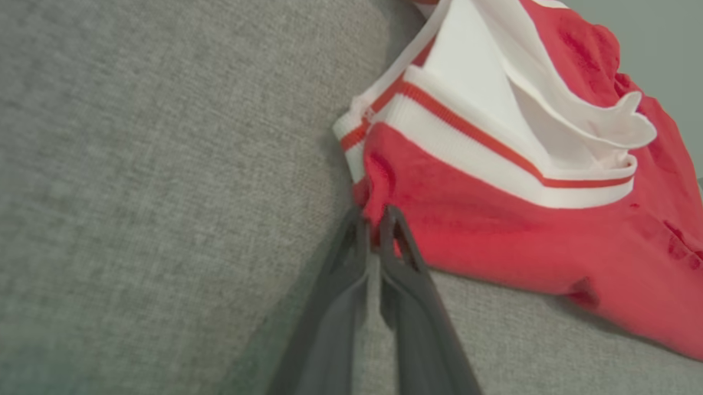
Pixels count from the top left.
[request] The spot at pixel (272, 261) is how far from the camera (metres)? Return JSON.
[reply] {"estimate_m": 0.088}
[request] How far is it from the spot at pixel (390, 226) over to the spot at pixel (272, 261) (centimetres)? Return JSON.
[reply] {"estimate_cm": 3.0}
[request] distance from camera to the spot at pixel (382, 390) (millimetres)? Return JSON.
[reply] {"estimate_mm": 94}
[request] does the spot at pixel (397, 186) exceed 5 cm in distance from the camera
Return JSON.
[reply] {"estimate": true}
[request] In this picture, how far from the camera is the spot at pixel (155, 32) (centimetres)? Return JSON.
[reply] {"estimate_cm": 8.9}
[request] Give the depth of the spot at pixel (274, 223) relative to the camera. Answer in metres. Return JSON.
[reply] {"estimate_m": 0.091}
